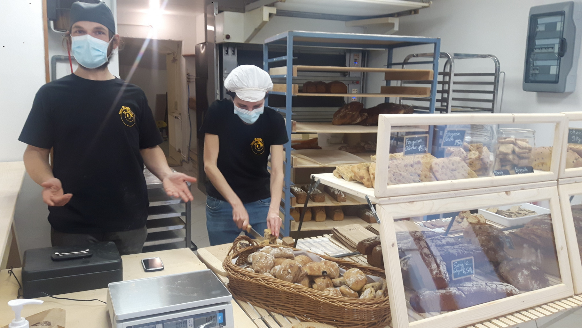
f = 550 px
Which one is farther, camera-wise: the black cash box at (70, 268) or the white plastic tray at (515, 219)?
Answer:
The white plastic tray.
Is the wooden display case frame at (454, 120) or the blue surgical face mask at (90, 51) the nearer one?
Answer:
The wooden display case frame.
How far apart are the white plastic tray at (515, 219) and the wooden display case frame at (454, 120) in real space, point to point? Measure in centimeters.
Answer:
54.7 centimeters.
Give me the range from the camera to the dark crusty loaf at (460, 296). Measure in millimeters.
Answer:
1637 millimeters.
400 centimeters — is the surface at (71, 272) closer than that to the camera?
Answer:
Yes.
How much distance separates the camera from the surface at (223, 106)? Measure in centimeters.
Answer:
239.0 centimeters.
